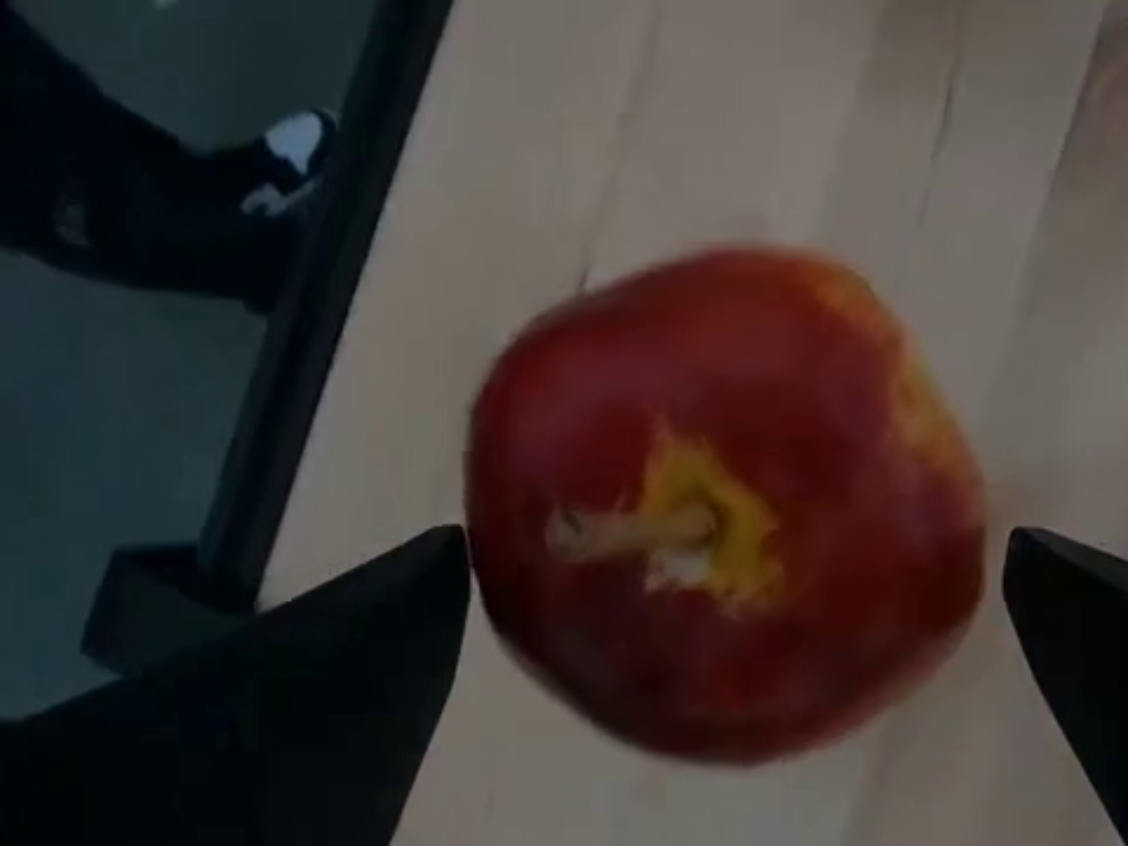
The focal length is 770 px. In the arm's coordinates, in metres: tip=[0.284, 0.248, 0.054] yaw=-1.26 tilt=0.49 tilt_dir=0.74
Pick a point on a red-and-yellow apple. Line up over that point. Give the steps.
Red-and-yellow apple: at (720, 499)
Where the gripper would land: (747, 558)
Gap right in the picture ≈ 0.000 m
Gap up in the picture ≈ 0.009 m
Picture right, in the arm's axes = (cos(yaw), sin(yaw)) = (cos(-1.26), sin(-1.26)) = (0.306, -0.952)
Picture up, in the arm's axes = (-sin(yaw), cos(yaw)) = (0.952, 0.306)
Move = gap right × picture right + gap up × picture up = 0.000 × (0.306, -0.952) + 0.009 × (0.952, 0.306) = (0.009, 0.003) m
Target = tip + move = (0.284, 0.248) + (0.009, 0.003) = (0.293, 0.251) m
Distance to move = √(0.009² + 0.003²) = 0.009 m
Already lined up (within 0.02 m)? 0.009 < 0.02, so yes
